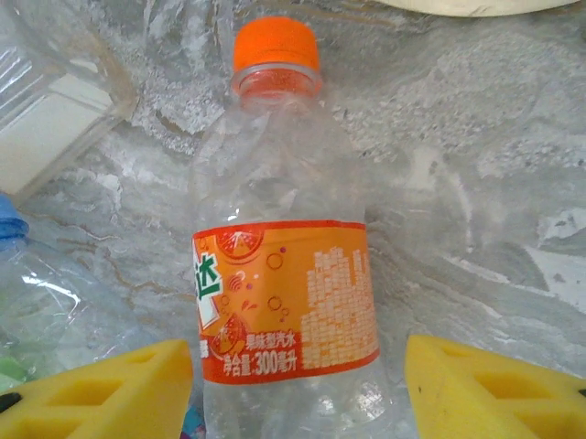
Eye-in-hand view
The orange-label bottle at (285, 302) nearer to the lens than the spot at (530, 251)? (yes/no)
yes
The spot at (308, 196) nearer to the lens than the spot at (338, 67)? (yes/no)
yes
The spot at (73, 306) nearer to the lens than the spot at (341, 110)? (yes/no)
no
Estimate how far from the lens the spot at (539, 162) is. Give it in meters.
0.131
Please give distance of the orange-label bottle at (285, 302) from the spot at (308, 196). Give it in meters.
0.030
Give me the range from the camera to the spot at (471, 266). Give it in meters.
0.136
